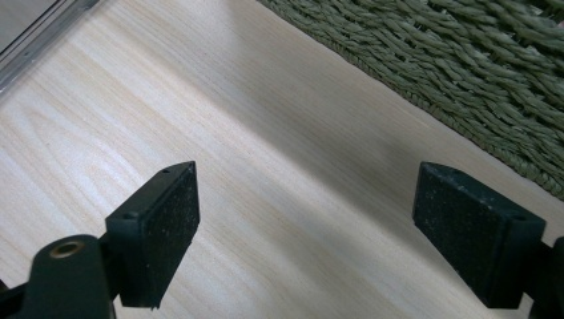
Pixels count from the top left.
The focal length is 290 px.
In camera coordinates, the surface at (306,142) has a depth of 14.4 centimeters.
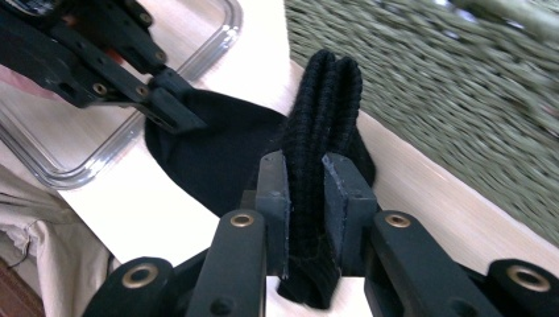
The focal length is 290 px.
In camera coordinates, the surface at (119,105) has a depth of 15.5 centimeters.
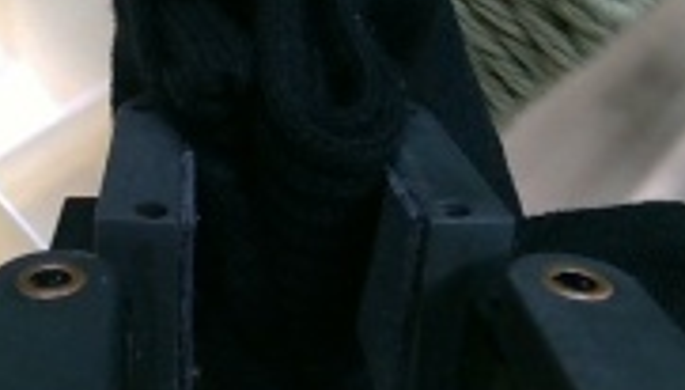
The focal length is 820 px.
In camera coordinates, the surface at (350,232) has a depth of 8.6 centimeters.
